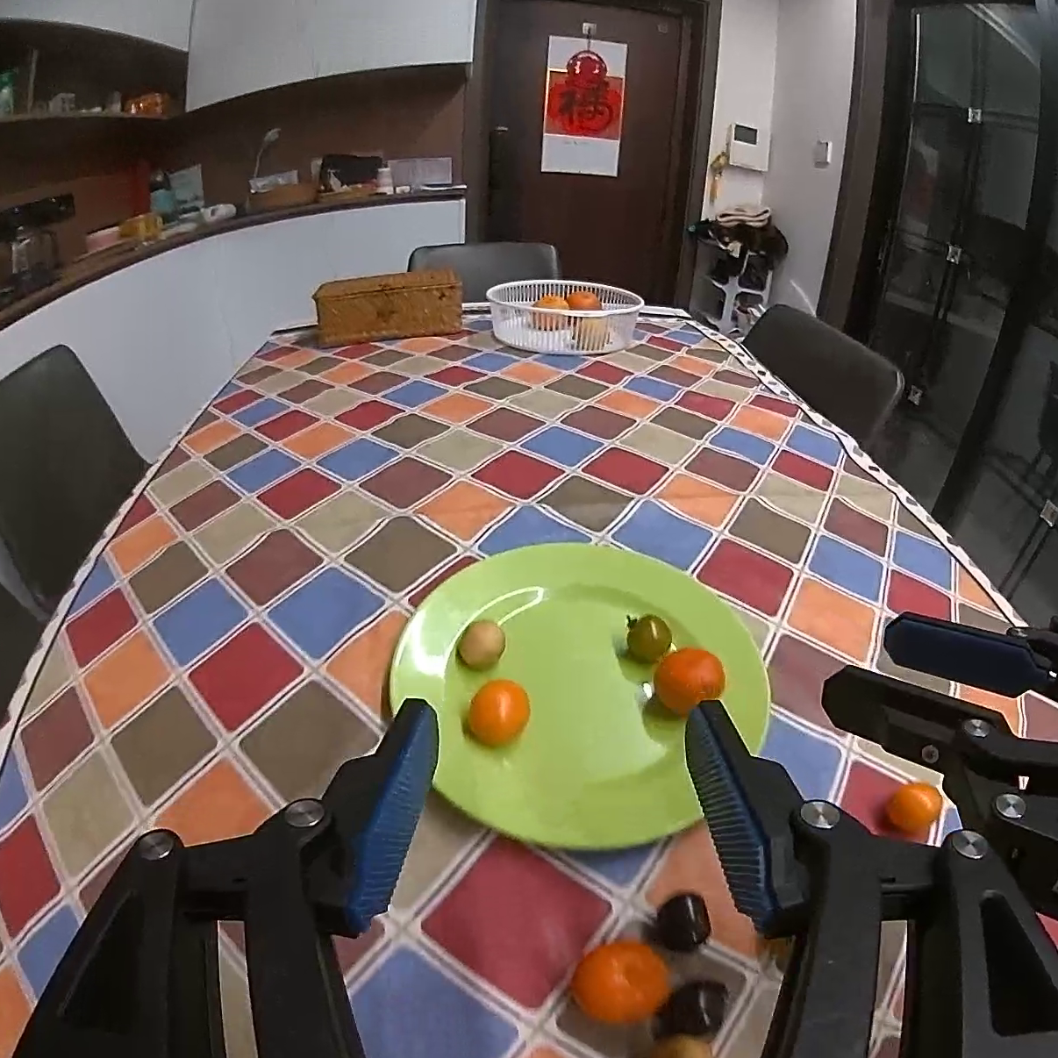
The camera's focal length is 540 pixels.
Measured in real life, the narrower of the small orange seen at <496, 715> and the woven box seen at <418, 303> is the small orange.
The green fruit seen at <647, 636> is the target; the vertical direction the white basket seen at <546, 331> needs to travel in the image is down.
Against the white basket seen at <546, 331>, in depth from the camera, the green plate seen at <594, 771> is closer.
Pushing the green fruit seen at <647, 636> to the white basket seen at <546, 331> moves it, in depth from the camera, farther
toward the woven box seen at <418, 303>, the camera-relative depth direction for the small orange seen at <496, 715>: farther
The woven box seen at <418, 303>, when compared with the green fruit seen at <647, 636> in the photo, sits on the left.
